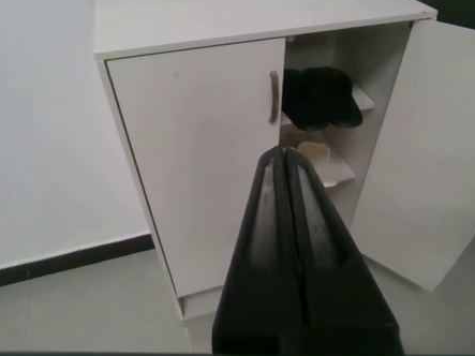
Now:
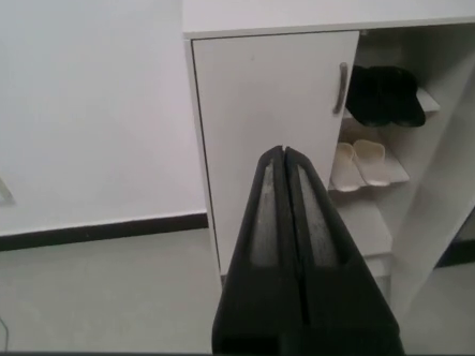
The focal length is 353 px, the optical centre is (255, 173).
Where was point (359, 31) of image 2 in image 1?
[285, 38]
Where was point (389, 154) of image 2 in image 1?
[334, 154]
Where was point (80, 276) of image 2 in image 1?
[24, 318]
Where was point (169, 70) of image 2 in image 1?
[96, 89]
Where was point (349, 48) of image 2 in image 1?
[276, 56]
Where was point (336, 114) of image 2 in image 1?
[272, 123]
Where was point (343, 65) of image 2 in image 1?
[273, 74]
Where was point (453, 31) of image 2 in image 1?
[378, 30]
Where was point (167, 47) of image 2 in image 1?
[90, 65]
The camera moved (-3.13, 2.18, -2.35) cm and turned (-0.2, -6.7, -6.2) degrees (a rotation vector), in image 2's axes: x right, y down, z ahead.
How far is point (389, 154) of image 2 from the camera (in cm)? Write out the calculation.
Same point in image 1: (334, 154)
Lens distortion: small
With the camera's turn undone = (334, 154) rotated by (0.2, 6.7, 6.2) degrees = (380, 163)
Disparity in x = 380 − 389 = -9 px, too small to triangulate
Estimated depth ≈ 94.3 cm
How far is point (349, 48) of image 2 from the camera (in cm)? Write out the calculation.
Same point in image 1: (276, 56)
Lens distortion: small
With the camera's turn undone = (276, 56) rotated by (0.2, 6.7, 6.2) degrees = (331, 58)
Disparity in x = 331 − 349 = -18 px
Pixels from centre = 331 − 255 = 76 px
Depth = (focal length × move right − pixels from centre × move ahead) ÷ disparity = (353 × (-3.13) − 76 × (-2.35)) ÷ (-18) = (-1104.89 − (-178.6)) ÷ (-18) = -926.29 ÷ (-18) = 51.5 cm
